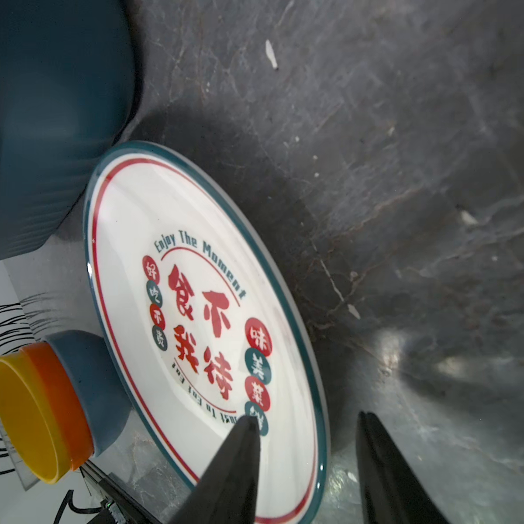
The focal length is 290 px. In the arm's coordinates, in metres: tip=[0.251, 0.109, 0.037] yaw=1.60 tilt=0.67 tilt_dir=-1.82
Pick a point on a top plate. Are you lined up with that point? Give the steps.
Top plate: pixel (208, 343)
Going straight down, the gripper lands at: (316, 412)
Gap right in the picture ≈ -0.084 m
Gap up in the picture ≈ -0.014 m (measured in the arm's xy plane; from this camera angle, the point appears above the landing spot)
Picture right, in the arm's axes = (cos(yaw), sin(yaw)) = (cos(1.60), sin(1.60)) = (-0.029, 1.000)
Picture up, in the arm's axes = (-sin(yaw), cos(yaw)) = (-1.000, -0.029)
Move = gap right × picture right + gap up × picture up = -0.084 × (-0.029, 1.000) + (-0.014) × (-1.000, -0.029) = (0.016, -0.084) m
Target = tip + move = (0.251, 0.109) + (0.016, -0.084) = (0.267, 0.025) m
Length of the move = √(0.016² + (-0.084)²) = 0.086 m
Lined up (within 0.02 m)? 0.086 ≥ 0.02, so no
